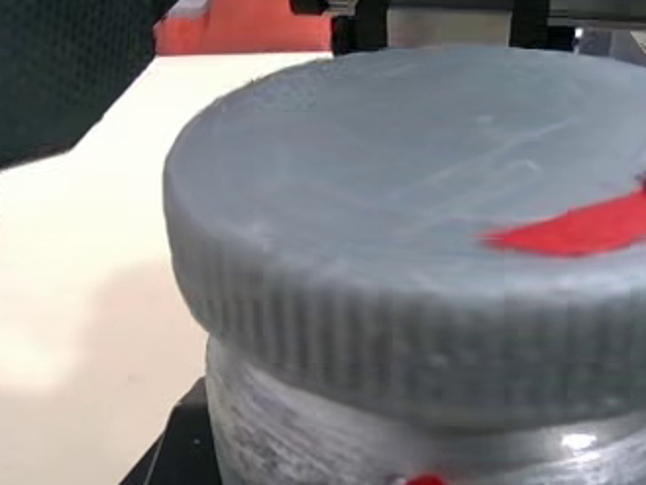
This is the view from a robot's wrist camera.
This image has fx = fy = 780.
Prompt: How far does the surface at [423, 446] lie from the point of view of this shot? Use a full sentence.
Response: The surface at [423, 446] has a depth from the camera of 52 mm.

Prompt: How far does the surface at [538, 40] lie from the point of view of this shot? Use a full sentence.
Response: The surface at [538, 40] has a depth from the camera of 114 mm.

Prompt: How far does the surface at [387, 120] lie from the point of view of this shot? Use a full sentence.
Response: The surface at [387, 120] has a depth from the camera of 64 mm.

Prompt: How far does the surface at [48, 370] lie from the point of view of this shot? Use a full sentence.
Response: The surface at [48, 370] has a depth from the camera of 329 mm.

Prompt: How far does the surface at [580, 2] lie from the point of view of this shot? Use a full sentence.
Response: The surface at [580, 2] has a depth from the camera of 112 mm.

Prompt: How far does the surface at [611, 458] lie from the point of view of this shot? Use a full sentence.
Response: The surface at [611, 458] has a depth from the camera of 51 mm.

